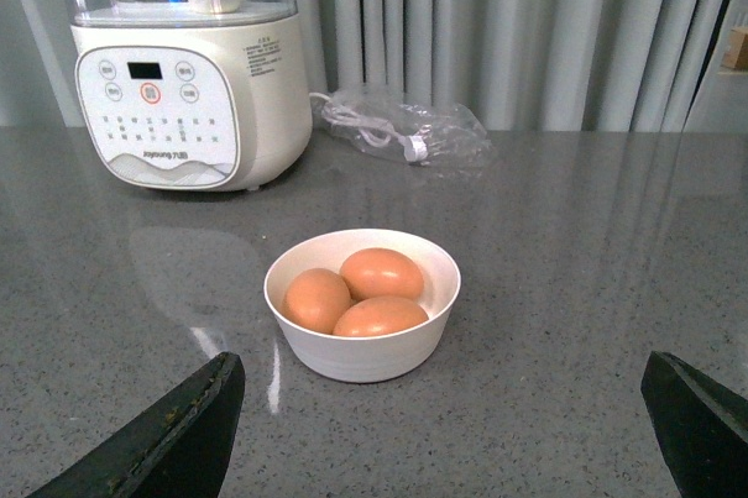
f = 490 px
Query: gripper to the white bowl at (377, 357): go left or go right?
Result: left
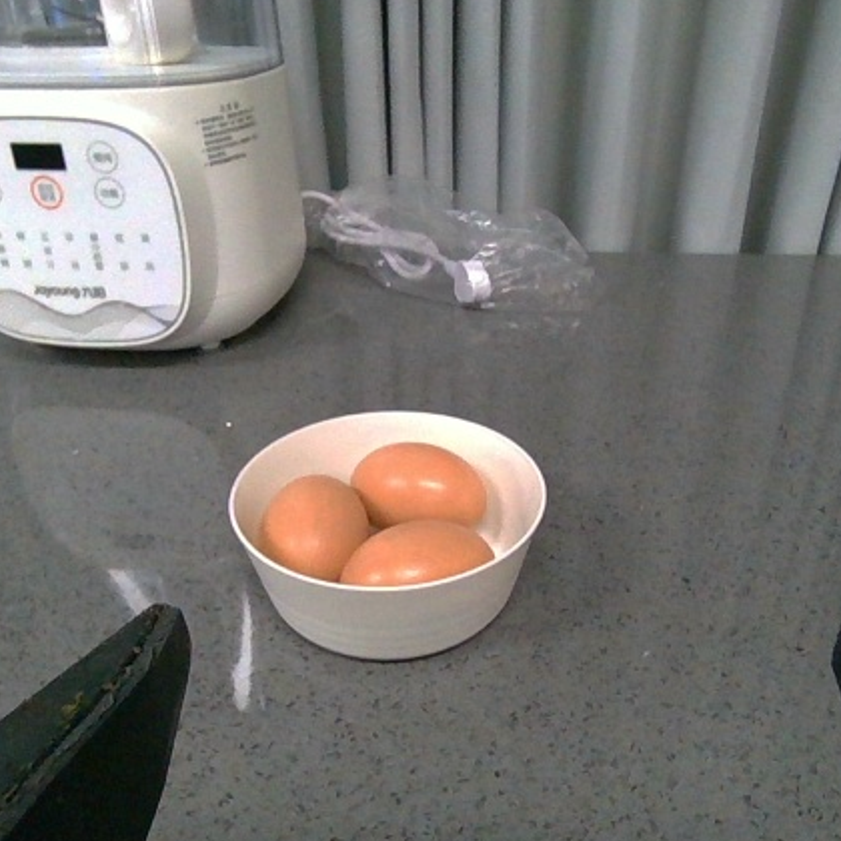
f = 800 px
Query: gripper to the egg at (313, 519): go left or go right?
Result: left
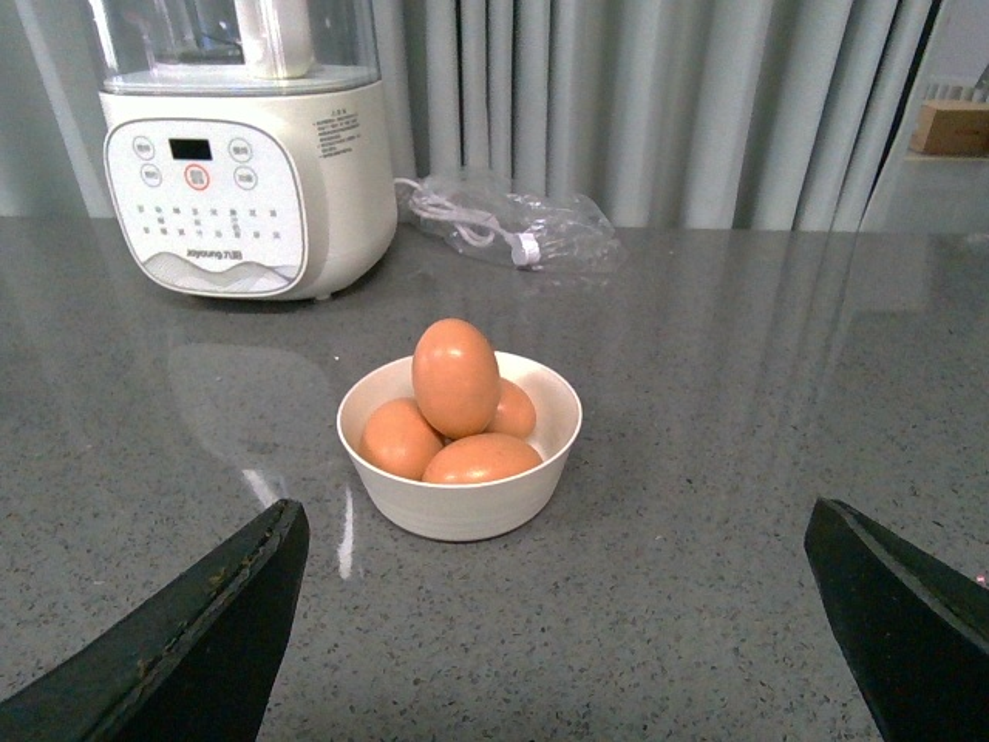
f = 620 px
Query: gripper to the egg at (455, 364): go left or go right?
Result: left
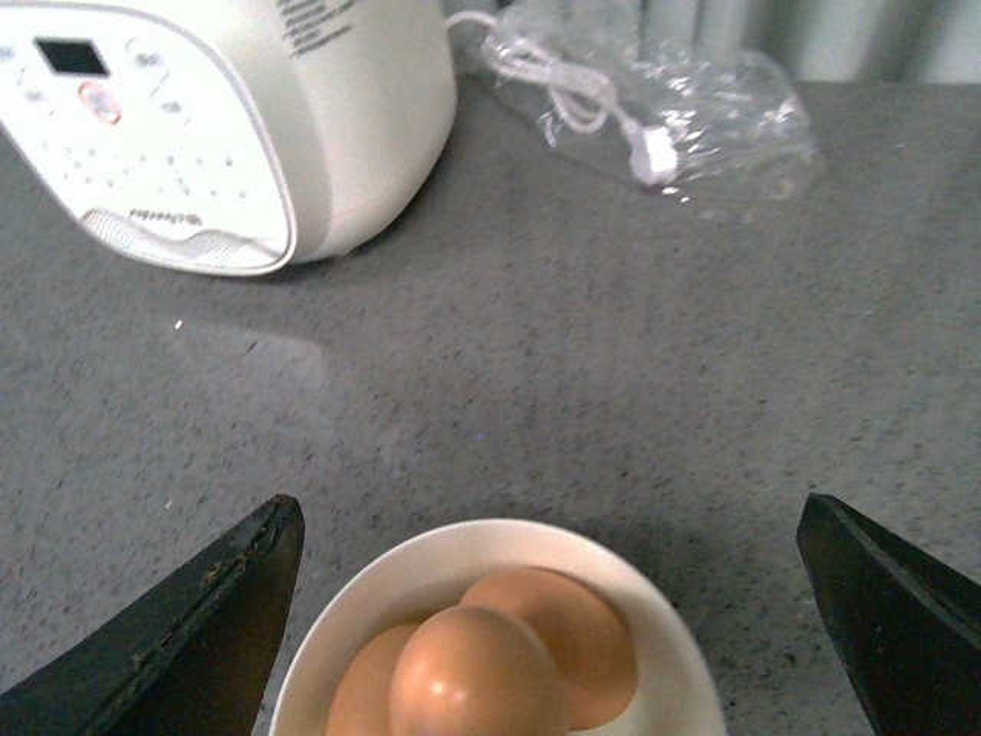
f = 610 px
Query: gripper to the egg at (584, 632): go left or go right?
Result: right
